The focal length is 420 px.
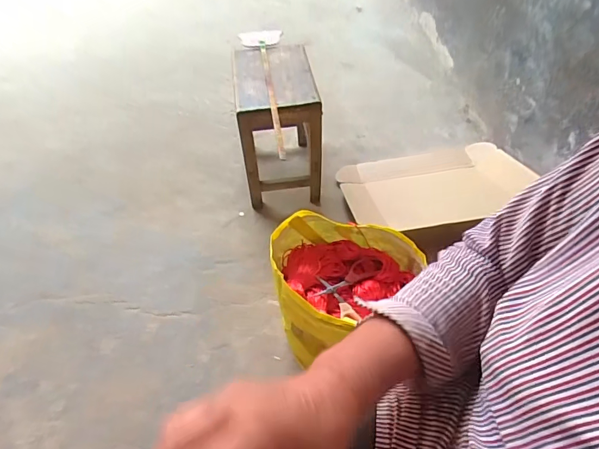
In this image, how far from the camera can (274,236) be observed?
0.742m

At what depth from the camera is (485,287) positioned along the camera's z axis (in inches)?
13.65

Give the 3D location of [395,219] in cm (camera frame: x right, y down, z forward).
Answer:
(25.5, -1.1, 112.5)

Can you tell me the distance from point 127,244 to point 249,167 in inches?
14.26

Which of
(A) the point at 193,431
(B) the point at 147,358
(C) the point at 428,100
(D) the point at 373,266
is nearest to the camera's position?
(A) the point at 193,431

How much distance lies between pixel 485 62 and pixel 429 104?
0.226m

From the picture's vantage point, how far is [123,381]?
811mm

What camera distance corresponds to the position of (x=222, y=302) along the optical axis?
0.925m

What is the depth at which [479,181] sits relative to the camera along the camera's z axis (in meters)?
1.122

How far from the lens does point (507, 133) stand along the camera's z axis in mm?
1045

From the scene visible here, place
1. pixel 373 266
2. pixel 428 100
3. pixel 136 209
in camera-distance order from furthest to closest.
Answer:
pixel 428 100, pixel 136 209, pixel 373 266

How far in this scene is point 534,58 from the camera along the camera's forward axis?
94.1cm

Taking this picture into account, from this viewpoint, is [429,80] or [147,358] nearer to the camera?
[147,358]

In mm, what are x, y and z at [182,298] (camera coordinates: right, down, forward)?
(-267, 169, 935)

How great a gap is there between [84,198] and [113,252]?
20.0 cm

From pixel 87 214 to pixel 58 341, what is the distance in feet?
1.160

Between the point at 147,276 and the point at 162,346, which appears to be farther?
the point at 147,276

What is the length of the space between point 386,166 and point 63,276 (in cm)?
87.0

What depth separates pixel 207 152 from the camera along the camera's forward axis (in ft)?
4.019

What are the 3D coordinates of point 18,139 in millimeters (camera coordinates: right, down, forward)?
(-863, -260, 1275)

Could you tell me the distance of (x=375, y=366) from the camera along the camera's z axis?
30.4 cm

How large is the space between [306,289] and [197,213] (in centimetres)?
46.7
